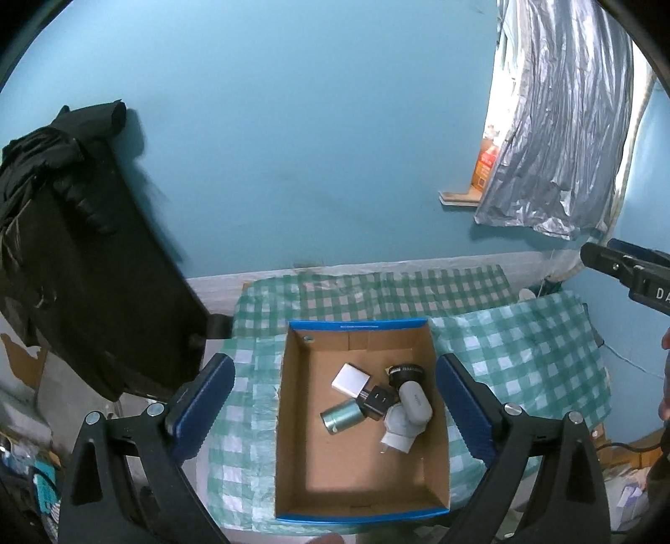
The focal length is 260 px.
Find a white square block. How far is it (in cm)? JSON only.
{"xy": [350, 380], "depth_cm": 42.4}
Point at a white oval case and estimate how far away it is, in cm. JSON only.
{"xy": [414, 401], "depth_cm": 34.6}
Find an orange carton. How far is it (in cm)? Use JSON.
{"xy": [485, 163], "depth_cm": 68.6}
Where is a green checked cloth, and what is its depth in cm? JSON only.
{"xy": [523, 359], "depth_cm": 43.7}
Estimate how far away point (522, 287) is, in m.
1.23
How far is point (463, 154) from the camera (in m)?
0.64
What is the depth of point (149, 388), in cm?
73.1
